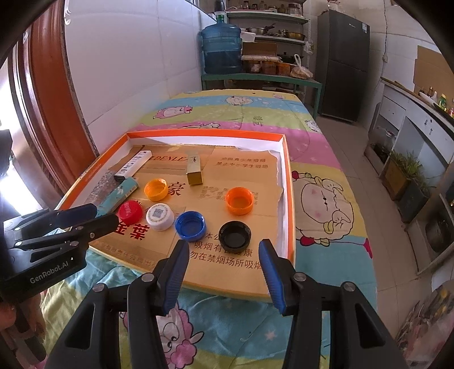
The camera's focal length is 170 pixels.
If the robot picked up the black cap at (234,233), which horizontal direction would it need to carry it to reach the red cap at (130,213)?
left
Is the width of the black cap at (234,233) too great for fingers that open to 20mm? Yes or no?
Yes.
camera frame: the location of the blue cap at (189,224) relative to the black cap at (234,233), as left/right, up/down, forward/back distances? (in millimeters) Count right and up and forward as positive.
(-45, +8, +4)
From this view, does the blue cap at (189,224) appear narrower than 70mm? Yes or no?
Yes.
